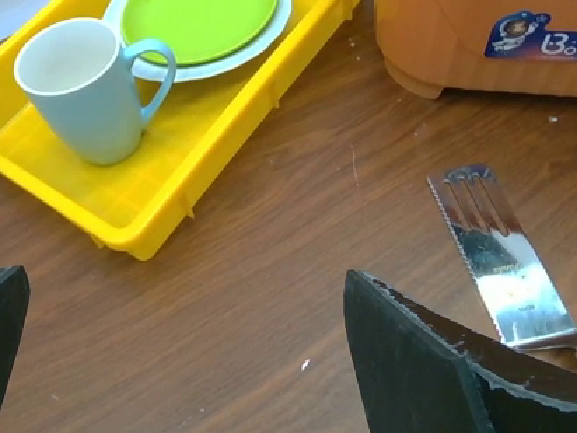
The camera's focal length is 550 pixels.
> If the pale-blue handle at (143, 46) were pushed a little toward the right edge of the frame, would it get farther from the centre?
no
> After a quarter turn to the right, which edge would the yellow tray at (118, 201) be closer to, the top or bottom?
top
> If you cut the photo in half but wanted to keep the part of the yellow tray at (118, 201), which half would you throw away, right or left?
right
